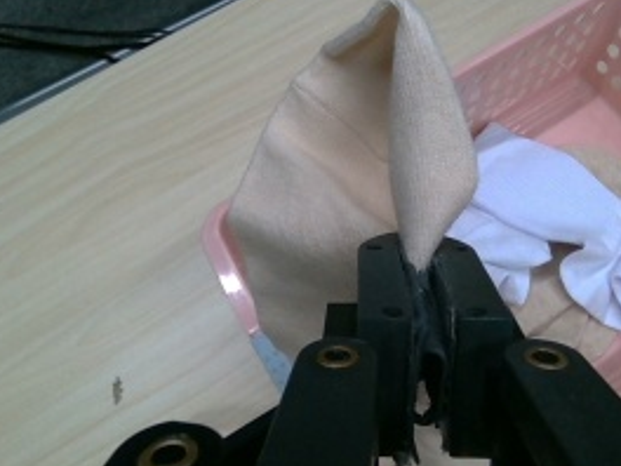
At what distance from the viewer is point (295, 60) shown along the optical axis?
39.1 centimetres

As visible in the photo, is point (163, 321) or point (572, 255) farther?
point (163, 321)

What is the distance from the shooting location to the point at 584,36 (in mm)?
312

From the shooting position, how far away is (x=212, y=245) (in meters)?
0.253

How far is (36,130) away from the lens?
0.393 m

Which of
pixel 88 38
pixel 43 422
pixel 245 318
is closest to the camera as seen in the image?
pixel 245 318

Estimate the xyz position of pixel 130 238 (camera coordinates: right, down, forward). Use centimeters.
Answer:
(-11.8, 0.4, 35.2)

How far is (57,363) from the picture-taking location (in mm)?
328

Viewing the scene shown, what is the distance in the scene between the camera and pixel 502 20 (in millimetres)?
383

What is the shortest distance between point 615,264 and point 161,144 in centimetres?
31.0

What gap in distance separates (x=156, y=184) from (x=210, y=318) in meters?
0.104

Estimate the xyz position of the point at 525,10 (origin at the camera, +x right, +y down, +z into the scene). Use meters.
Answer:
(0.168, -0.173, 0.384)

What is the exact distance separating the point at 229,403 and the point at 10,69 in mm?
1221

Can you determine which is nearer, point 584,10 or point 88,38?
point 584,10

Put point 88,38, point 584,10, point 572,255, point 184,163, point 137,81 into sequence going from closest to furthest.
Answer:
1. point 572,255
2. point 584,10
3. point 184,163
4. point 137,81
5. point 88,38

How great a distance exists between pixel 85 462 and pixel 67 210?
0.537ft

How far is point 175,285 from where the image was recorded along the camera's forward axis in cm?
33.7

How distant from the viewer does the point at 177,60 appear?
0.402 meters

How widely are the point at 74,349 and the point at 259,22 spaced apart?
0.888 ft

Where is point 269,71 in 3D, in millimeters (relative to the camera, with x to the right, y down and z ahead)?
(-29, -120, 389)

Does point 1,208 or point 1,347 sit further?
point 1,208

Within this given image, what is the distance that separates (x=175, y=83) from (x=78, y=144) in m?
0.081

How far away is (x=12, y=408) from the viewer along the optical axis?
1.055 feet
